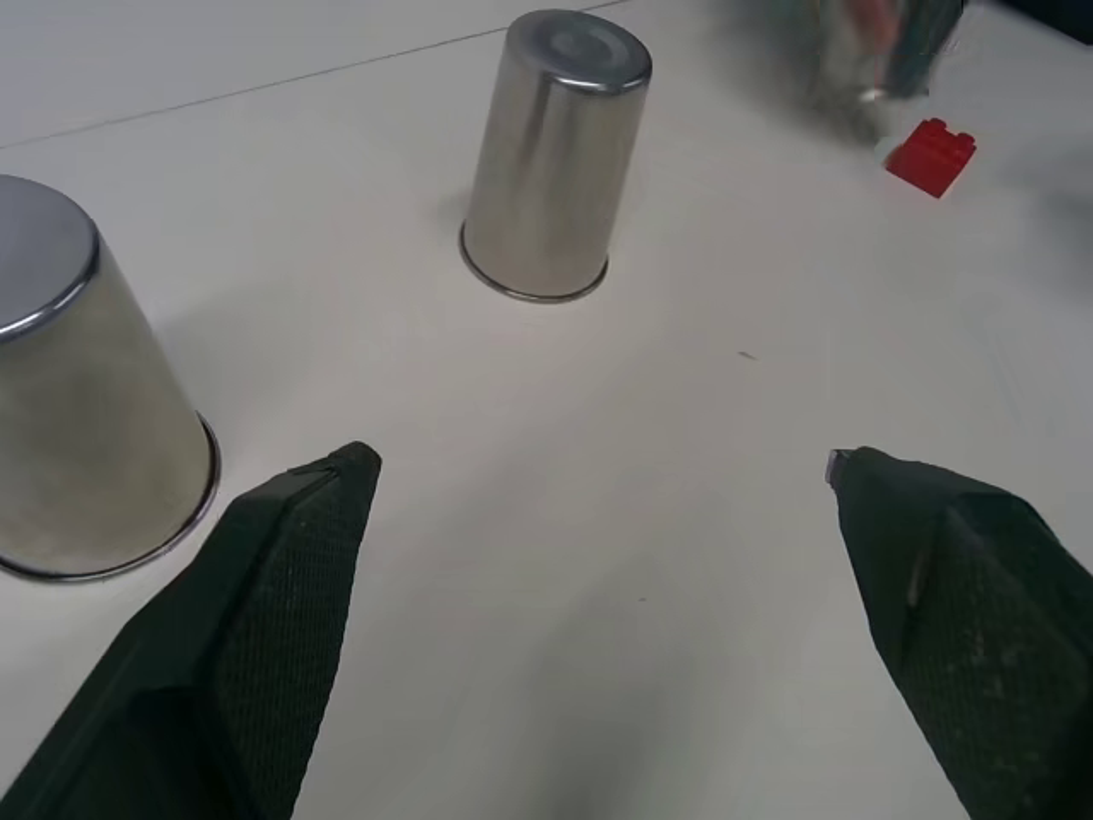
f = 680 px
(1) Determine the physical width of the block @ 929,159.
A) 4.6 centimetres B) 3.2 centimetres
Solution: B
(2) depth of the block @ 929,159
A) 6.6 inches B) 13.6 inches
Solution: B
